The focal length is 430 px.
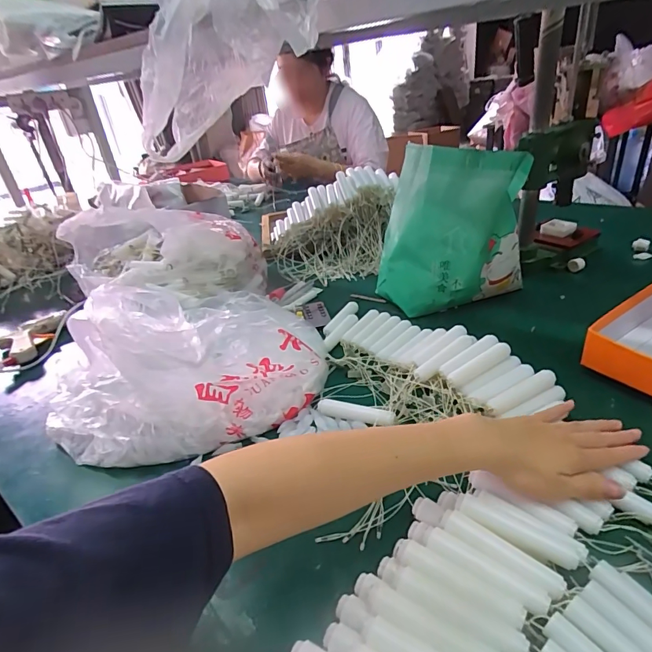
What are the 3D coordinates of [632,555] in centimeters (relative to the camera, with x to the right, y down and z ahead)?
(23.4, 17.5, 32.0)

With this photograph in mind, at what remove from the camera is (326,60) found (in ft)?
4.345

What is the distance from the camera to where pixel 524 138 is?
0.638 m

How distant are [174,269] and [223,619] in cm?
53.6

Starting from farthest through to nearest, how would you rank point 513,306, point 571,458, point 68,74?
point 68,74, point 513,306, point 571,458

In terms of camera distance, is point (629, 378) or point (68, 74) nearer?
point (629, 378)

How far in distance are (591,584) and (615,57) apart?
8.133 ft

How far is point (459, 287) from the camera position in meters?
0.646

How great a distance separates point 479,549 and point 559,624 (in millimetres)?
63

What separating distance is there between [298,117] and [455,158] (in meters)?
1.340

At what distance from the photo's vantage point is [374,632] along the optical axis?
0.890ft

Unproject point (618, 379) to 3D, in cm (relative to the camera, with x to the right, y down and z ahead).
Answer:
(32.5, 5.9, 46.8)

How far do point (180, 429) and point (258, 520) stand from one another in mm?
234

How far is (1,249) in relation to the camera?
41.06 inches

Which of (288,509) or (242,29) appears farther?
(242,29)

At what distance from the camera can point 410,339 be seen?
610 millimetres

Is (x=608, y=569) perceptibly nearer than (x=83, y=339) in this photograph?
Yes

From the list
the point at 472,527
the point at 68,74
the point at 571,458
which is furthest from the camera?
the point at 68,74

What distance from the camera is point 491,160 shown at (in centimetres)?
54.1

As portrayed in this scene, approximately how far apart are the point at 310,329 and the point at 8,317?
73.2 centimetres

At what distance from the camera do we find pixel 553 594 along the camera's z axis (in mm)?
283

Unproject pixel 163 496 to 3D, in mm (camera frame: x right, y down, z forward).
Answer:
(-93, 98, 245)

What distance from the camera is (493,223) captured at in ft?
1.935
